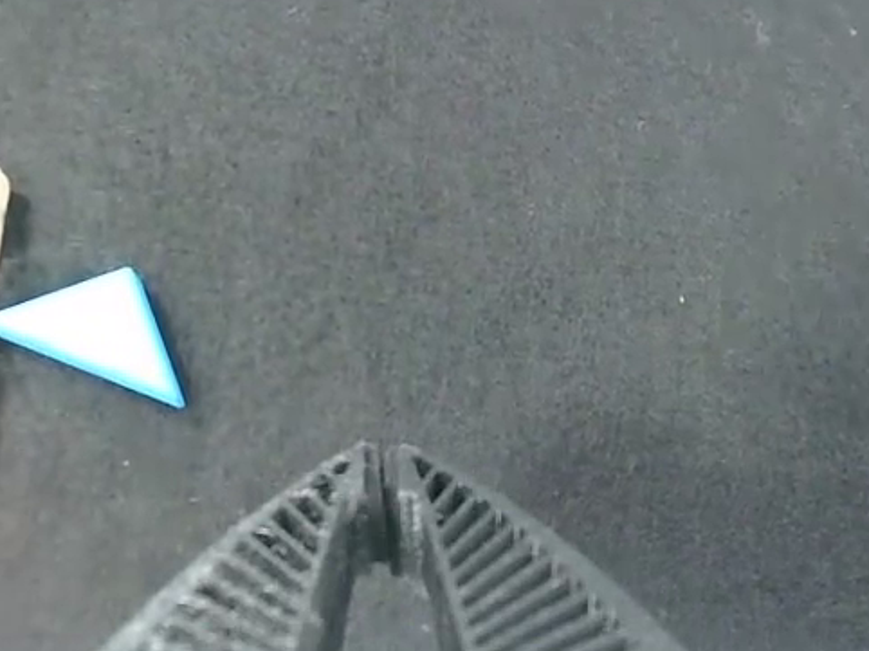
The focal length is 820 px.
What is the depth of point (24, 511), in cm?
17.4
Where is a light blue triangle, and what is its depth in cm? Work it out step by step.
Pixel: (94, 330)
Opposite edges: (81, 369), (121, 267)
Span in the image = √((121 − 81)² + (369 − 267)²) = 110 px
Real span ≈ 2.4 cm
Distance = focal length × real span / span in the image = 820 × 2.4 / 110 = 17.9 cm
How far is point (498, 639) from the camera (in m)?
0.093
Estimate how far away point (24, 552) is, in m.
0.171
